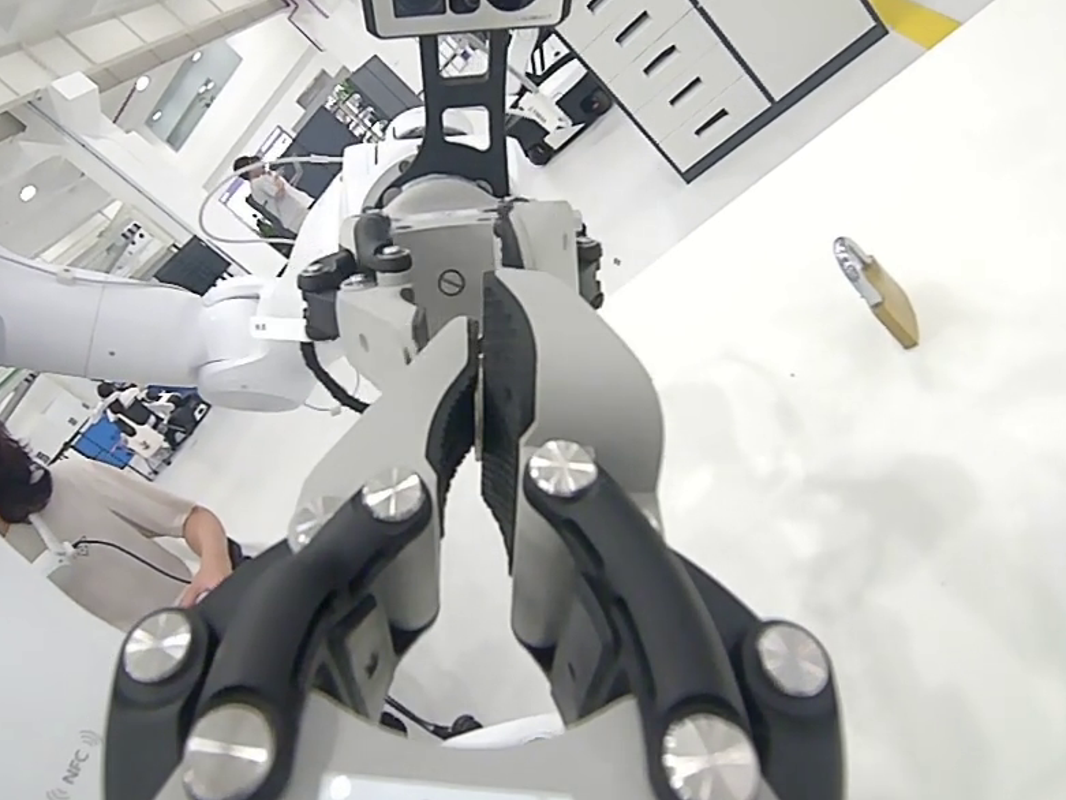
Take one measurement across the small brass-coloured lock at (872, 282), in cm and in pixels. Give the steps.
True span ≈ 6.8 cm
Opposite edges: (837, 238), (919, 341)
Span in pixels = √((919 − 837)² + (341 − 238)²) = 132 px
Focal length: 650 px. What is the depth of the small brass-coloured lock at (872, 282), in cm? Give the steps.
Depth = focal length × true span ÷ span in pixels = 650 × 6.8 ÷ 132 = 33.5 cm
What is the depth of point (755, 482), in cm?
36.4
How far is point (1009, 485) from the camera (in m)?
0.255
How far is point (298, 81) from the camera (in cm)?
591.7
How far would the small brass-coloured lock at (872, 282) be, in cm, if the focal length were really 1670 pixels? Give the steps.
Depth = focal length × true span ÷ span in pixels = 1670 × 6.8 ÷ 132 = 86.0 cm
